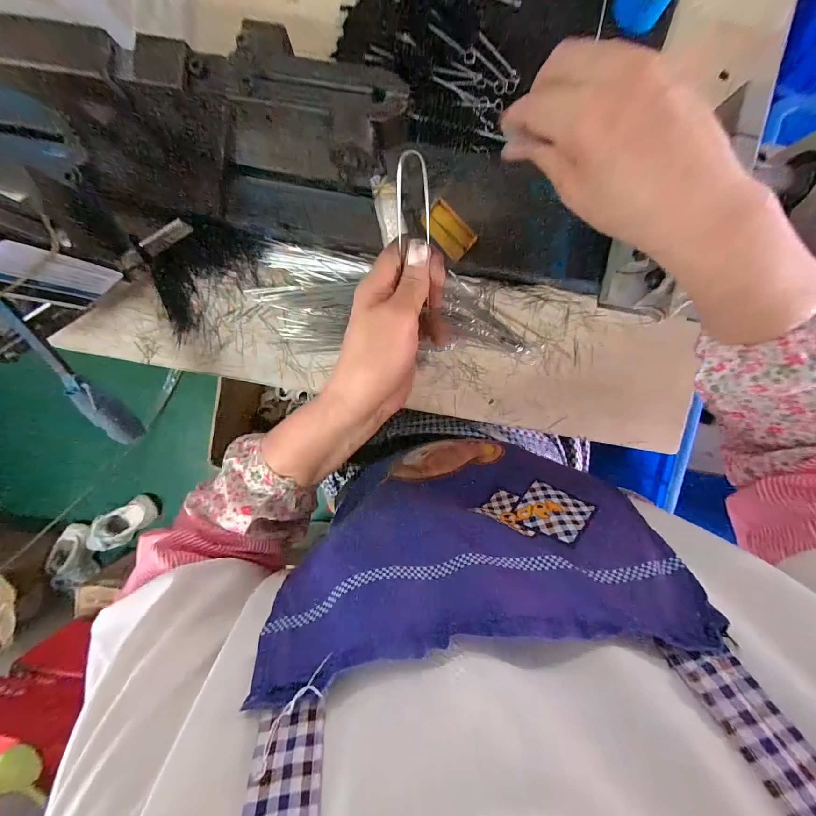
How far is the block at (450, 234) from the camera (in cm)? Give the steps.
Edges: (430, 206), (471, 249)
Actual size ≈ 5.7 cm
Size in the image = sqrt((471 - 430)^2 + (249 - 206)^2) = 59 px
Focal length ≈ 350 px
Depth = focal length * actual size / size in the image = 350 * 5.7 / 59 = 33.8 cm
